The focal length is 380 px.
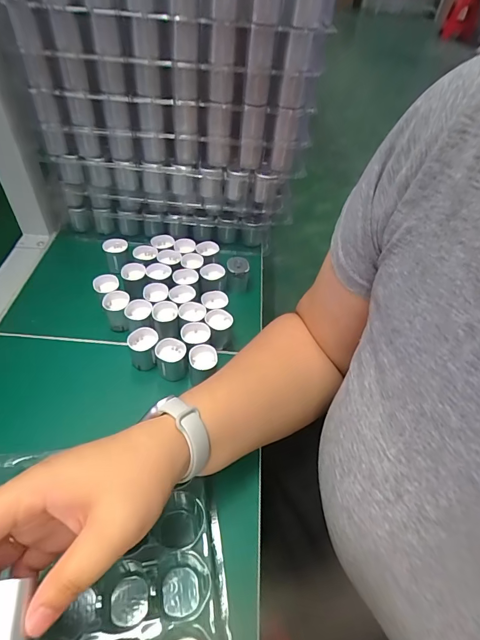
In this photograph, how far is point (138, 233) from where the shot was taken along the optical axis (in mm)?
553

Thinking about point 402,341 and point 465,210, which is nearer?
point 465,210

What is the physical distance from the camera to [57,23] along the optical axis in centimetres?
37.9

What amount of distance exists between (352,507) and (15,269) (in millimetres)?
504

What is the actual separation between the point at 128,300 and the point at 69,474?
24.1 cm

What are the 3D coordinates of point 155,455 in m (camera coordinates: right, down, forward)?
(-0.053, 0.084, 0.233)

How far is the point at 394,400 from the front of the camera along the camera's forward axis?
218 mm

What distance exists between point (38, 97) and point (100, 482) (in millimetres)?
425

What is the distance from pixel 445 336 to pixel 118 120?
43.8 centimetres

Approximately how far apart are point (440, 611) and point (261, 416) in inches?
6.35

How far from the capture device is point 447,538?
187mm

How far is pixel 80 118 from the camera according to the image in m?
0.449

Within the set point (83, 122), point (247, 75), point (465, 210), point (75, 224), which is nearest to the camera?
point (465, 210)

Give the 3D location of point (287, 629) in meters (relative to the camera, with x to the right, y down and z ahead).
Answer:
(0.051, 0.328, 0.398)

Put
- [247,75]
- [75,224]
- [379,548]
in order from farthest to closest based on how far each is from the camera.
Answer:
1. [75,224]
2. [247,75]
3. [379,548]

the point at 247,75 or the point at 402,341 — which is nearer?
the point at 402,341

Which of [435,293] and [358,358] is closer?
[435,293]

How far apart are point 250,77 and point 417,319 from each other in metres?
0.337

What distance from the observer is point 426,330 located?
0.664ft

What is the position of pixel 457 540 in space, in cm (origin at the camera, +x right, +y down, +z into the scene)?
(10.7, 10.8, 18.4)

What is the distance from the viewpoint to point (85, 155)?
466mm

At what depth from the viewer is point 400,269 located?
21.6cm

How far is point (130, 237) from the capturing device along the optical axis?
1.824 ft
